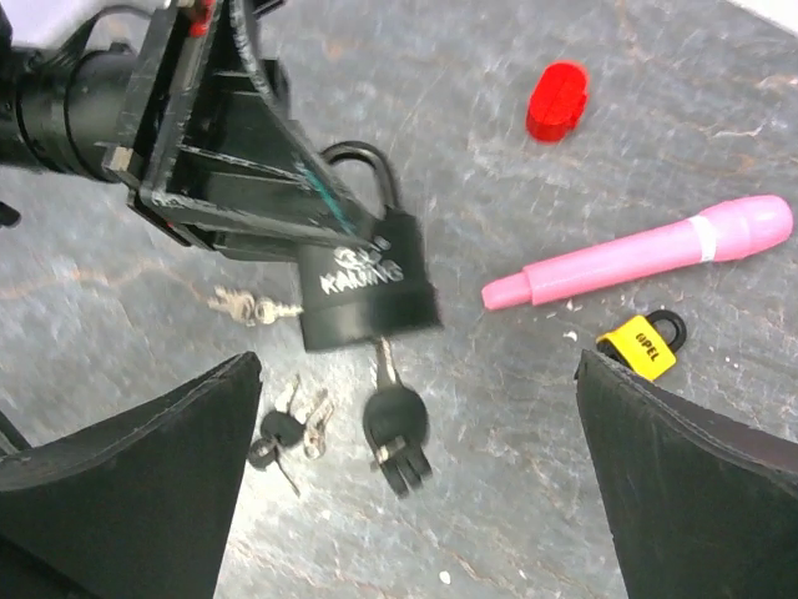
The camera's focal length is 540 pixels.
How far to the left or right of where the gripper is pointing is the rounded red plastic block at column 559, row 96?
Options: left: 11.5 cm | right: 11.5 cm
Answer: right: 11.5 cm
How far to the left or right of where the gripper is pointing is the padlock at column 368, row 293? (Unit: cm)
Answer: Left: 2.0 cm.
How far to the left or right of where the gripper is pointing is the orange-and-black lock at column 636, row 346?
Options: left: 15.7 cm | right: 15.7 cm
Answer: right: 15.7 cm
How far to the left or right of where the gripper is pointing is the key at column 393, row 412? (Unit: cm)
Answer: Left: 1.1 cm.
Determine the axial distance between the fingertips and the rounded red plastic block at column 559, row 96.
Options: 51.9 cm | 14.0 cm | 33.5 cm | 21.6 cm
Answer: 33.5 cm
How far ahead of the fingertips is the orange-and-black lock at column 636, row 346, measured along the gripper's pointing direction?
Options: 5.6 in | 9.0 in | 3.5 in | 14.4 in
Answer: 5.6 in
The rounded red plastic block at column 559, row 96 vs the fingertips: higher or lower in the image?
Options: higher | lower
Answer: higher
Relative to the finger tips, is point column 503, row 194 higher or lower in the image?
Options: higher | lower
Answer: higher
